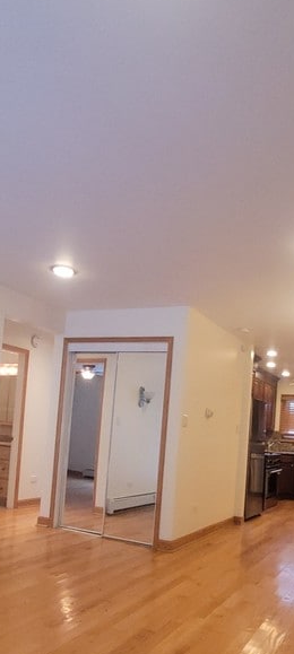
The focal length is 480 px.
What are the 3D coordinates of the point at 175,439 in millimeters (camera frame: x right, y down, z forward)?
(290, 1152, 4693)

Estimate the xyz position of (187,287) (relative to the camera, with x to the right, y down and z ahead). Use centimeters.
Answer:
(36, -31, 435)

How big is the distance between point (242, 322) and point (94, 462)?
2.44 metres

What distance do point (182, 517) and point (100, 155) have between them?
3.61 m

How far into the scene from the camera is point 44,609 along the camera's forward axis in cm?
288

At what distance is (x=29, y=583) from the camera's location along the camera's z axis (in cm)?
338

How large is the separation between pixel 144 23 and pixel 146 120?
0.49 meters

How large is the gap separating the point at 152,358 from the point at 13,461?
265 cm

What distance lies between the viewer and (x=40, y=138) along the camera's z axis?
2451 mm

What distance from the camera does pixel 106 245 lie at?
3595mm

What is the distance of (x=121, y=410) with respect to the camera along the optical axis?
5.42 meters

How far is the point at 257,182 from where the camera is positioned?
2562 mm

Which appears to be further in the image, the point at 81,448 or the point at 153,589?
the point at 81,448

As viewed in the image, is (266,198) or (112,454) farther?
(112,454)

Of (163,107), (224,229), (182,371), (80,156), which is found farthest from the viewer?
(182,371)

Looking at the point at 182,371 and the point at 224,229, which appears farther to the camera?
the point at 182,371

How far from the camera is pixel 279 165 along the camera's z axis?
2395mm

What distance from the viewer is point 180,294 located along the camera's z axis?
15.0 ft

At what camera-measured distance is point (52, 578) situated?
3.50 m

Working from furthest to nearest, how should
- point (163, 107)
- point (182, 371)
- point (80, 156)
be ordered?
point (182, 371)
point (80, 156)
point (163, 107)

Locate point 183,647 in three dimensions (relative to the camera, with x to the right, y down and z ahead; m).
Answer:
(0.20, 1.78, 2.40)

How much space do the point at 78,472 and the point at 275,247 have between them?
387 centimetres

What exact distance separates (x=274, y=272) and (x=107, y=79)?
6.96 feet
